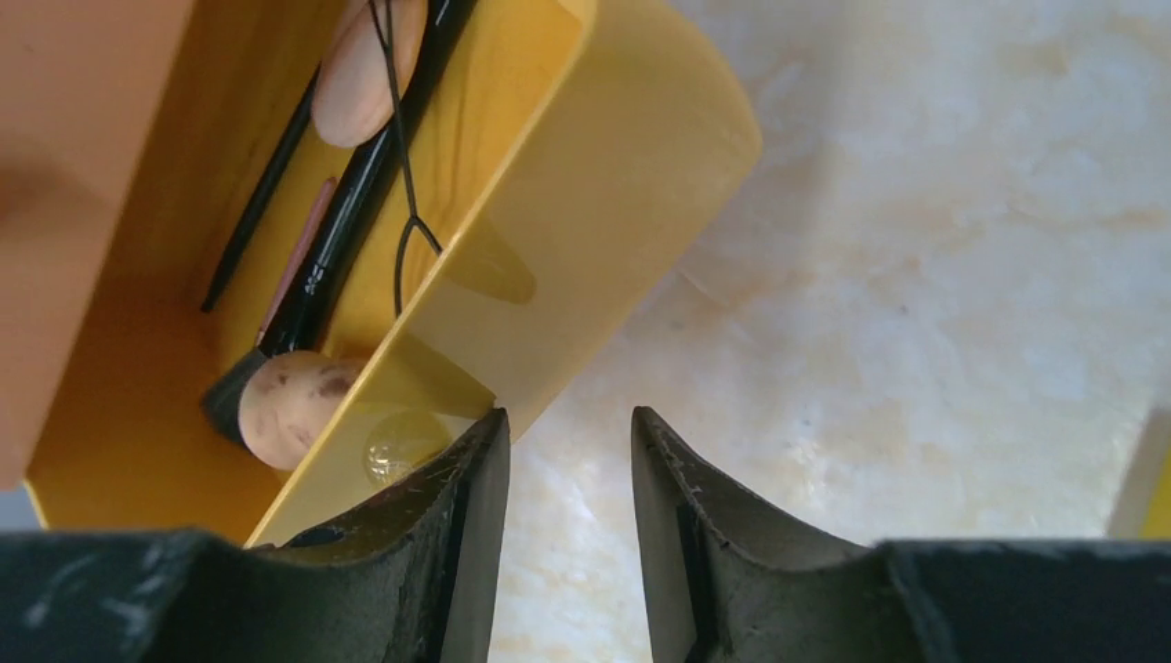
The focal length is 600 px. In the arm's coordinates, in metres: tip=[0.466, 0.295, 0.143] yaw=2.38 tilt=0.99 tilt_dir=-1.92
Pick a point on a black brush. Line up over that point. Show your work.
Black brush: pixel (294, 332)
Spot straight below the gripper: (718, 386)
Offset right in the image ≈ -0.134 m
Offset up in the image ≈ 0.022 m
Image right, in the arm's axes = (cos(yaw), sin(yaw)) = (cos(2.38), sin(2.38)) = (-0.724, 0.690)
Image up, in the arm's axes = (-sin(yaw), cos(yaw)) = (-0.690, -0.724)
Move = offset right × image right + offset up × image up = -0.134 × (-0.724, 0.690) + 0.022 × (-0.690, -0.724) = (0.082, -0.108) m
Target = tip + move = (0.466, 0.295) + (0.082, -0.108) = (0.548, 0.187) m
Length of the move = √(0.082² + (-0.108)²) = 0.136 m
Lined up before moving (within 0.02 m)? 0.136 ≥ 0.02, so no
